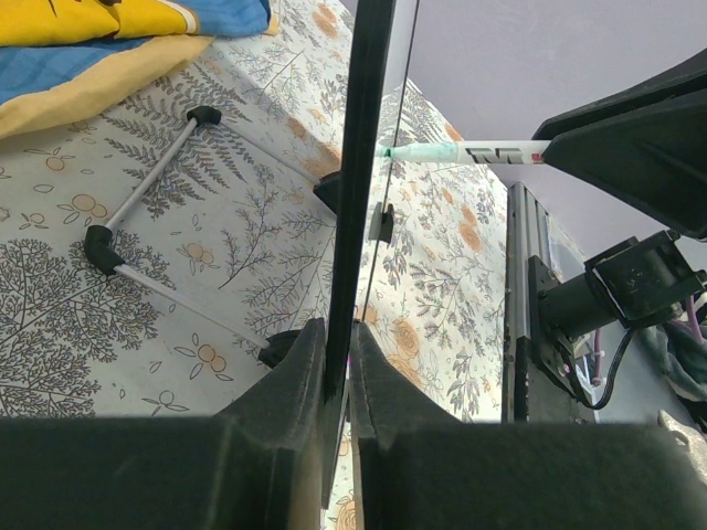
Question: What's the distance from my viewpoint to the spot at (93, 409) (centimetres)?
Answer: 18.8

Question: Between the spot at (28, 73) and the spot at (505, 221), what's the distance (centimetres)?
Answer: 56.5

Question: Between the spot at (661, 160) and the spot at (505, 221), what's closest to the camera?
Answer: spot at (661, 160)

Question: What depth would a depth sensor at the camera report for the spot at (28, 73) (centimetres)?
Answer: 22.3

Question: Which is closer to the camera if you compare the spot at (197, 188) and the spot at (605, 349)?
Answer: spot at (197, 188)

Question: please estimate depth for the spot at (489, 183)
I need it in centimetres.
Answer: 69.4

